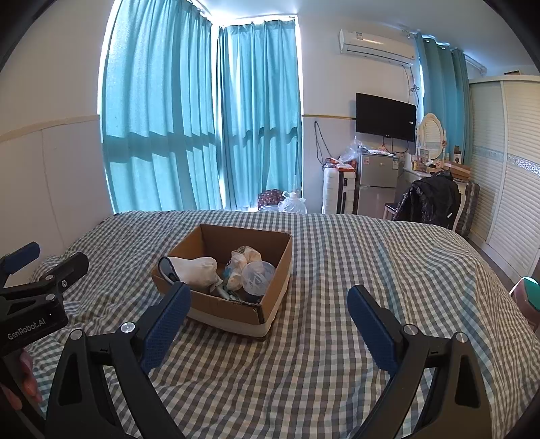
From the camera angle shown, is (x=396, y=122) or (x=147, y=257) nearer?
(x=147, y=257)

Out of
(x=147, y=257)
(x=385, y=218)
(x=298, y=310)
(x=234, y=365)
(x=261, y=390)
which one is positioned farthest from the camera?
(x=385, y=218)

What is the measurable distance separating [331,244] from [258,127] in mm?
2049

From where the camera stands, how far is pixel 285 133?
2.18 m

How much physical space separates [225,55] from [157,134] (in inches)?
60.00

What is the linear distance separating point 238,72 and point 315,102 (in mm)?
954

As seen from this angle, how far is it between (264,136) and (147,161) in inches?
57.40

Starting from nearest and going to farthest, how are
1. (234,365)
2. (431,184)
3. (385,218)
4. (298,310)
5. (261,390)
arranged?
(261,390), (234,365), (298,310), (431,184), (385,218)

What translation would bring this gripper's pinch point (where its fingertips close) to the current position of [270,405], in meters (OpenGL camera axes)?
(-0.001, -0.207, -0.077)

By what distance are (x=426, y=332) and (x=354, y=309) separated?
0.30 meters

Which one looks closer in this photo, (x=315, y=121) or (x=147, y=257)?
(x=147, y=257)

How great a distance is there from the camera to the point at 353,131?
1.93 m

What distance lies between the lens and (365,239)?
54.1 cm

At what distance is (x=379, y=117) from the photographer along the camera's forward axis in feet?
5.74

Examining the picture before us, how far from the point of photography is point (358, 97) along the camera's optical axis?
1699mm

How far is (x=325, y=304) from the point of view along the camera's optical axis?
36.7 centimetres

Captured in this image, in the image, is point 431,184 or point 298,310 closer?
point 298,310

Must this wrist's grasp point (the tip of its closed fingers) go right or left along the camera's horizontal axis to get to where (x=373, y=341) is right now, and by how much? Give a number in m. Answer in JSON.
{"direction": "right", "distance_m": 0.045}

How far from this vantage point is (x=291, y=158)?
2293mm

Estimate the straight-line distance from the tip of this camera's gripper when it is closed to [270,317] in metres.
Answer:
0.22

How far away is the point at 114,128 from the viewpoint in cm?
78.8

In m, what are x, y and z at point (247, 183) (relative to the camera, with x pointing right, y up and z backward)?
(-0.264, 0.515, -2.443)

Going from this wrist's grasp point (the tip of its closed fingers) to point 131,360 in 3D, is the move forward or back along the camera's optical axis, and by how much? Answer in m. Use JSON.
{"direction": "back", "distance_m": 0.081}

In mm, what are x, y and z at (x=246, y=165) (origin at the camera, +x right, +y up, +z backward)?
(-266, 712, -2351)

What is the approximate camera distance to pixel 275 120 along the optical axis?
2.13 m

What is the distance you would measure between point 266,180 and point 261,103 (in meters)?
0.94

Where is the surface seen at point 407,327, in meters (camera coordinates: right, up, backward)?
(0.058, -0.042, -0.066)
